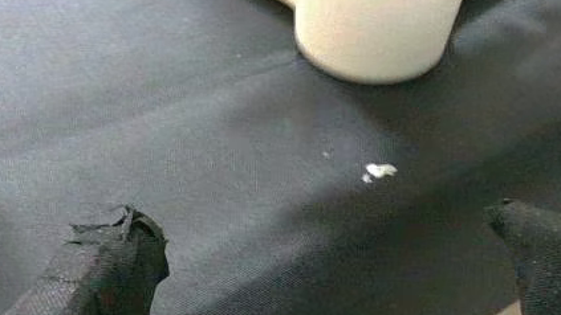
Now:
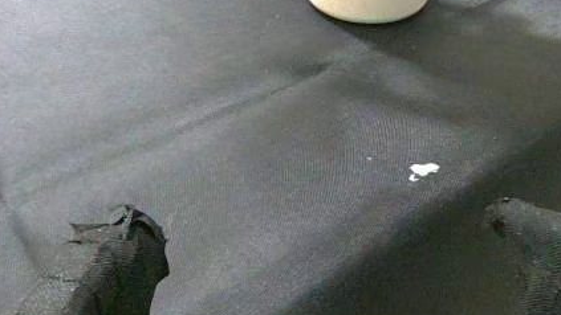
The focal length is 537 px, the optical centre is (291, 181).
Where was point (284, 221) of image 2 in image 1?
[230, 212]
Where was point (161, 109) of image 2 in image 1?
[128, 86]
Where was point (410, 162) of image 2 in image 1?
[368, 161]
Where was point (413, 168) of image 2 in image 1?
[368, 168]
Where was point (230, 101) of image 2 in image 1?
[198, 83]
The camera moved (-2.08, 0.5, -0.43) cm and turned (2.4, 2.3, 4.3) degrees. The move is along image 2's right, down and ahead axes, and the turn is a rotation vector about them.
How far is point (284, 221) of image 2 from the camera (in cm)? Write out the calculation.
Same point in image 1: (230, 212)
Lens distortion: small
Corrected for the turn = (230, 212) rotated by (-2.4, -2.3, -4.3) degrees = (211, 240)
Shift in x = 211 − 284 = -73 px
Pixels from centre = 211 − 291 = -80 px
Depth = (focal length × move right − pixels from centre × move ahead) / shift = (537 × (-2.08) − (-80) × (-0.43)) / (-73) = (-1116.96 − 34.4) / (-73) = -1151.36 / (-73) = 15.8 cm
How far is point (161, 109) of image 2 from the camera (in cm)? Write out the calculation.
Same point in image 1: (128, 86)
Lens distortion: small
Corrected for the turn = (128, 86) rotated by (-2.4, -2.3, -4.3) degrees = (99, 121)
Shift in x = 99 − 161 = -62 px
Pixels from centre = 99 − 291 = -192 px
Depth = (focal length × move right − pixels from centre × move ahead) / shift = (537 × (-2.08) − (-192) × (-0.43)) / (-62) = (-1116.96 − 82.56) / (-62) = -1199.52 / (-62) = 19.3 cm
